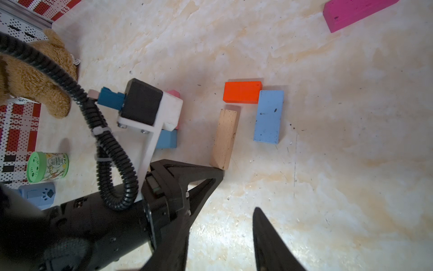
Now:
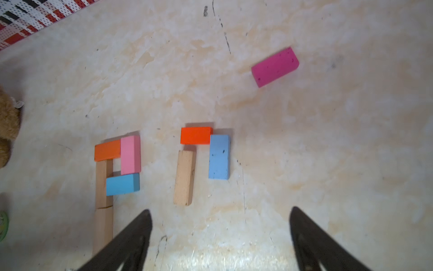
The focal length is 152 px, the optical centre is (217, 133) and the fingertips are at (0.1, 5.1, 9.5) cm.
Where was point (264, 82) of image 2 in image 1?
[343, 23]
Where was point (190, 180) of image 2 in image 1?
[230, 143]
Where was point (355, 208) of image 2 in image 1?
out of view
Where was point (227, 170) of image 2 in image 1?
[278, 132]
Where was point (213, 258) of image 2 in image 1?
[249, 227]
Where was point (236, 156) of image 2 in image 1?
[289, 118]
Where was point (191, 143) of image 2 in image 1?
[235, 101]
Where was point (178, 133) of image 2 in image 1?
[220, 90]
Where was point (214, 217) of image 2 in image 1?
[255, 185]
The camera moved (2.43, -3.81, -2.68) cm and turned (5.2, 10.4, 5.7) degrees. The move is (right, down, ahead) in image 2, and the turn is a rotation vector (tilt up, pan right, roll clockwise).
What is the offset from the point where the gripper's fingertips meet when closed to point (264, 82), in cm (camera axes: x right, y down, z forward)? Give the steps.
Match in image 1: (343, 23)
Lens distortion: small
With the camera's turn undone = (343, 23) rotated by (-5.2, -10.4, -5.7) degrees = (288, 45)
Disparity in y = 45 - 82 = -37 px
Pixels from centre = 45 - 133 = -88 px
Depth = (focal length * move down - pixels from centre * move ahead) / disparity = (152 * (-3.81) - (-88) * (-2.68)) / (-37) = (-579.12 - 235.84) / (-37) = -814.96 / (-37) = 22.0 cm
Right of the camera ≈ 6.8 cm
Down from the camera ≈ -6.8 cm
From the fingertips = (right, down, depth) - fingertips = (6.8, -6.8, 22.0) - (0.1, 5.1, 9.5) = (6.7, -11.9, 12.5) cm
Would the fingertips close on that exact spot? no
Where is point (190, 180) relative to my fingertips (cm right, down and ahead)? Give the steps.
Match in image 1: (230, 143)
Lens distortion: small, but non-square pixels can throw off triangulation
Depth by eye ≈ 23.0 cm
Right of the camera ≈ -4.1 cm
Down from the camera ≈ 6.7 cm
From the fingertips = (right, down, depth) - fingertips = (-4.1, 6.7, 23.0) - (0.1, 5.1, 9.5) = (-4.2, 1.6, 13.5) cm
Would the fingertips close on that exact spot? no
